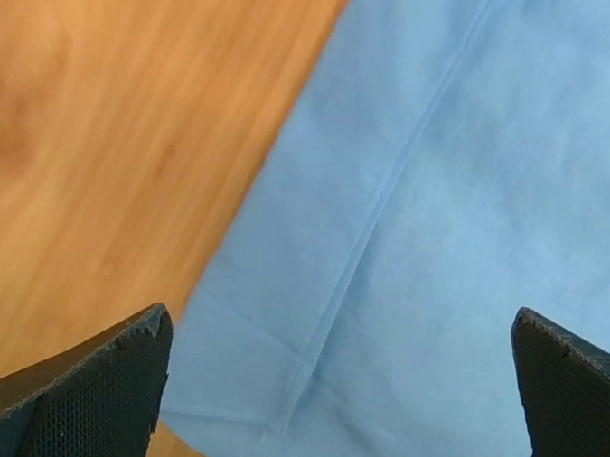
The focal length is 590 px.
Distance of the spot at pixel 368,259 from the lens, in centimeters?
36.9cm
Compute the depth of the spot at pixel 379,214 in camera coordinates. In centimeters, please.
37.0cm
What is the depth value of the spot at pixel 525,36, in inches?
14.6in
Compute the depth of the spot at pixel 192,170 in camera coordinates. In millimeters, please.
379mm
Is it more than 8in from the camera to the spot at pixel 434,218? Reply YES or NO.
YES
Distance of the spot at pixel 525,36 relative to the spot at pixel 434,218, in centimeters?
13.1cm
